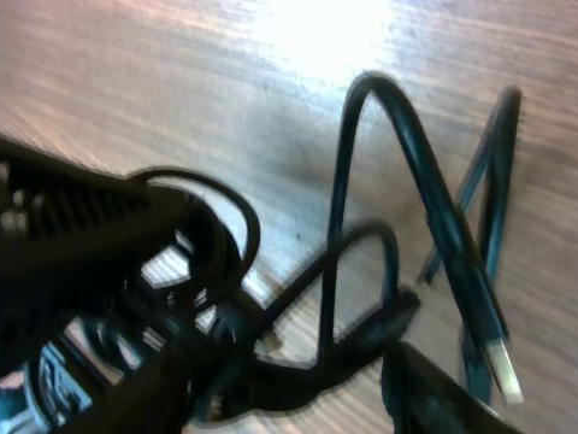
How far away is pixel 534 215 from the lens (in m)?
0.162

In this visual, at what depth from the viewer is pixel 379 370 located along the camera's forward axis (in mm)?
219

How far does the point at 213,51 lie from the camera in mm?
244

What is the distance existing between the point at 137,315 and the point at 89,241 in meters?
0.027

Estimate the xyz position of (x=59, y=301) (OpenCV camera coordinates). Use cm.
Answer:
(-6.5, 2.4, 11.0)

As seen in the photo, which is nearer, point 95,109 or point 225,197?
point 225,197

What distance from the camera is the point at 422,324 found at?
0.200 metres

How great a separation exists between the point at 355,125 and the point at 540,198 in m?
0.089

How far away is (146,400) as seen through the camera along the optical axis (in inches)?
2.63

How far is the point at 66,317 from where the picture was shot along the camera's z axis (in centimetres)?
11.9

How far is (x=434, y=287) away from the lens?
193 millimetres

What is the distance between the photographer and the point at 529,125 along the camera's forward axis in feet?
0.517

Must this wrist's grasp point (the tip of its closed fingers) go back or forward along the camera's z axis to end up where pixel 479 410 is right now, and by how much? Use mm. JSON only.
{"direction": "back", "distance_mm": 34}

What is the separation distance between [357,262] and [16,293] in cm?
15.9

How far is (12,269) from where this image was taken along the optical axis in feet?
0.298

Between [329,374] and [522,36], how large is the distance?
14.8cm

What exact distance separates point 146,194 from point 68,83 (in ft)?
0.881

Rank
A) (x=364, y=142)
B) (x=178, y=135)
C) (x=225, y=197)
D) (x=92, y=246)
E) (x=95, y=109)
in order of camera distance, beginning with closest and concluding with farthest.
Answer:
(x=92, y=246) < (x=364, y=142) < (x=225, y=197) < (x=178, y=135) < (x=95, y=109)

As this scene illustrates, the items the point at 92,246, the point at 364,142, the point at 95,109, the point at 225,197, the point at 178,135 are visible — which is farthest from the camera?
the point at 95,109

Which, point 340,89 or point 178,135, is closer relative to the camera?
point 340,89

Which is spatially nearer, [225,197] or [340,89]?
[340,89]

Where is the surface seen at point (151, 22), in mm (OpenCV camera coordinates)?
(-96, -136, 271)

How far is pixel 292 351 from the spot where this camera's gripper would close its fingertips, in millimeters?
168

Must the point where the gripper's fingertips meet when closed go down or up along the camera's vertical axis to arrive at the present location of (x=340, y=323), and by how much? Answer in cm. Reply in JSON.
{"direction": "down", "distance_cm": 2.8}

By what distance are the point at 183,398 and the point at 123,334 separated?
4.2 centimetres

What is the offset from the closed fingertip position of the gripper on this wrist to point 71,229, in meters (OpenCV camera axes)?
(-0.065, -0.031, 0.020)

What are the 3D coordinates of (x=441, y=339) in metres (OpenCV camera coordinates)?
(0.076, 0.061, 0.195)
